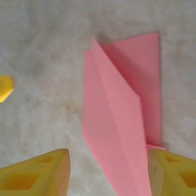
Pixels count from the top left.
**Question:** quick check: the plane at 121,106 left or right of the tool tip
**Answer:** right

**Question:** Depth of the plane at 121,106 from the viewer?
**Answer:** approx. 8.0 inches

